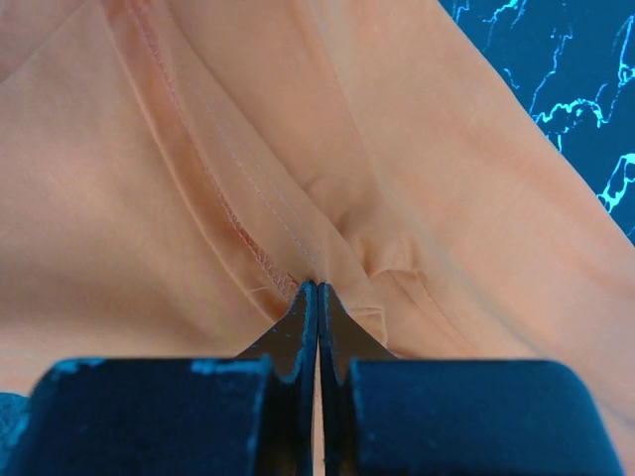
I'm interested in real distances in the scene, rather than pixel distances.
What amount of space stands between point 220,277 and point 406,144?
0.105m

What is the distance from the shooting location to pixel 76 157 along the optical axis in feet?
0.468

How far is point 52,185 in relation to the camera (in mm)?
141

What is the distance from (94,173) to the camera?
0.145m

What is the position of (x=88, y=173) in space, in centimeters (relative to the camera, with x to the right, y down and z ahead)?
(-8.7, -2.6, 14.4)

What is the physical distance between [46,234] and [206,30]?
0.100 metres

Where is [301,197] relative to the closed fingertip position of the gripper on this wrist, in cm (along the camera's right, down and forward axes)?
(-0.7, -3.8, 1.7)

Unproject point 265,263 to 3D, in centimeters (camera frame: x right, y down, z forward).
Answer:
(-2.3, 0.9, 16.3)

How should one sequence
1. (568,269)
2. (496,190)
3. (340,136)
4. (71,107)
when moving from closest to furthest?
1. (71,107)
2. (340,136)
3. (496,190)
4. (568,269)

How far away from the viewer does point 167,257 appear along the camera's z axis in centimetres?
15.7

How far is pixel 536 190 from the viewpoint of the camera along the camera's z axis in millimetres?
213

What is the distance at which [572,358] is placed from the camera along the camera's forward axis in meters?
0.235

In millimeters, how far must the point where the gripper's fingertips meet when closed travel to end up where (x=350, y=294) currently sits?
25

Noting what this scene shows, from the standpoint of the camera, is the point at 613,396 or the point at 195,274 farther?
the point at 613,396

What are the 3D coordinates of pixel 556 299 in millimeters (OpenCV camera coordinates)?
(138, 34, 227)

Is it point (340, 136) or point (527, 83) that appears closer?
point (340, 136)

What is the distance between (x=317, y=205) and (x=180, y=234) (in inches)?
2.30

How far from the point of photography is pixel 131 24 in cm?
14.2

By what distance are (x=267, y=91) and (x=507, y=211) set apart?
0.140m

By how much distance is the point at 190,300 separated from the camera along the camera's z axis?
0.162 metres

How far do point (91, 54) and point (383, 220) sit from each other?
0.132 meters

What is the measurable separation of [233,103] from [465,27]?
0.416ft

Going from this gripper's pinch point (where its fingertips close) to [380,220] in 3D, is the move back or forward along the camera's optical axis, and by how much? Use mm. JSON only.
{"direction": "forward", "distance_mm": 27}

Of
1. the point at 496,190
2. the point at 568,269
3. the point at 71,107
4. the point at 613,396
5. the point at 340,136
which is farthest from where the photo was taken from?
the point at 613,396

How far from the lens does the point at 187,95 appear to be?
0.152 m

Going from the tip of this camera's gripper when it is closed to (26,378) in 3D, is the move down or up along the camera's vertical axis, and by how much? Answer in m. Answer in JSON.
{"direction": "down", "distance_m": 0.032}
